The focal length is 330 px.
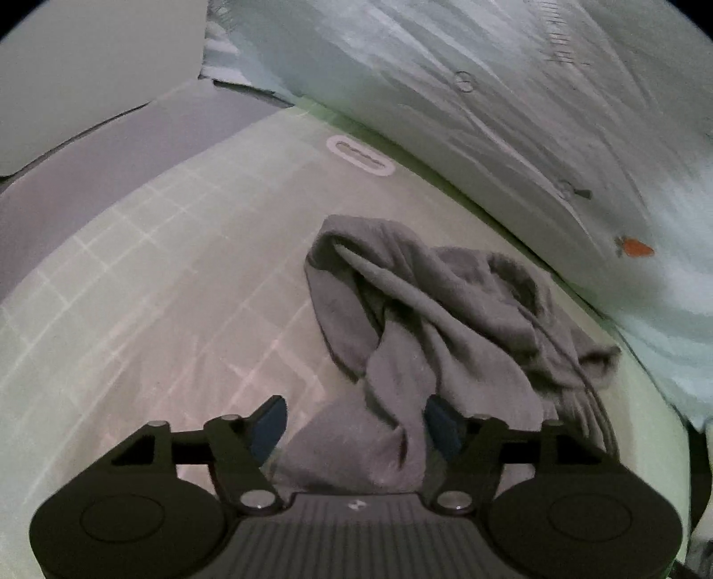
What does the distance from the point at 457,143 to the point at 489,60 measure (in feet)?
0.417

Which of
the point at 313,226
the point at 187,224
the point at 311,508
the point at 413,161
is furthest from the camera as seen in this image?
the point at 413,161

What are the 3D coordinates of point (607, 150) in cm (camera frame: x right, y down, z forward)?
(32.7, -22.5, 29.7)

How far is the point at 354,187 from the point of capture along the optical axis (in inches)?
14.70

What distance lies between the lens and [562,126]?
30.5 cm

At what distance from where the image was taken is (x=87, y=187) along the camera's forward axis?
0.238 metres

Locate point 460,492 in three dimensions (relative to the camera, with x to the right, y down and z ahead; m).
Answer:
(0.022, 0.036, 0.062)

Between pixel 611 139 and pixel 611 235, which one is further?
pixel 611 235

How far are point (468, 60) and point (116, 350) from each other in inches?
18.41

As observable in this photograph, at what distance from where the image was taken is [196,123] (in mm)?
339

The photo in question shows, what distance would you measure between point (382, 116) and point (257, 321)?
1.124ft

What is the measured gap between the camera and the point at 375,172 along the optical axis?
402mm

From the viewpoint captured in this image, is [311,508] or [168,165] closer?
[311,508]

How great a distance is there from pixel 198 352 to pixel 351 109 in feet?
1.302

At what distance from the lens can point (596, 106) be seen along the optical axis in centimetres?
26.5

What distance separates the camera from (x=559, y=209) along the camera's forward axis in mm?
379

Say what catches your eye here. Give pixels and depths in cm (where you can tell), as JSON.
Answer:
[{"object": "grey garment", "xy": [428, 321]}, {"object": "grid-patterned bed sheet", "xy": [156, 276], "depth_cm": 23.0}]

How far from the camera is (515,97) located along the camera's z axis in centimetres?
30.5
